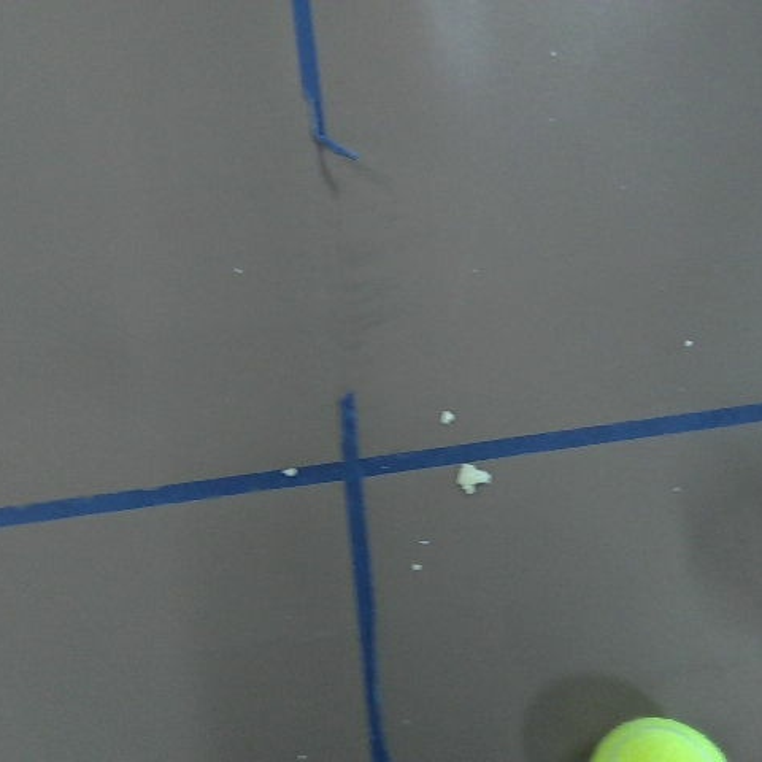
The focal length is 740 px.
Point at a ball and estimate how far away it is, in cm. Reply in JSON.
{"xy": [648, 738], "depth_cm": 36.3}
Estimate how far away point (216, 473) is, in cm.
36.7
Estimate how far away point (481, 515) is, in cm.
37.3
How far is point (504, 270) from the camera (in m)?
0.379
